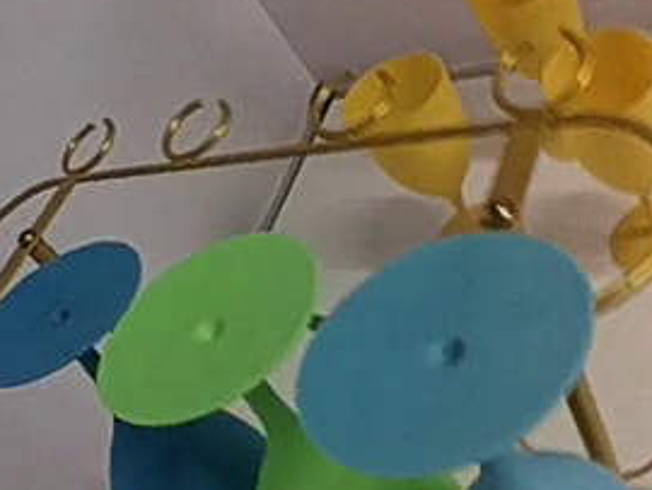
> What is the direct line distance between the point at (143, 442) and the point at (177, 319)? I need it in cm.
9 cm
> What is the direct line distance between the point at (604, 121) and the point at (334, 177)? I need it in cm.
40 cm
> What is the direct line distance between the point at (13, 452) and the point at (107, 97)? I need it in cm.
33 cm
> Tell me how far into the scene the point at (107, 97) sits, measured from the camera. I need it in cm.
72 cm
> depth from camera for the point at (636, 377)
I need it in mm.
531 mm
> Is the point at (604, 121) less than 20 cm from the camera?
nope
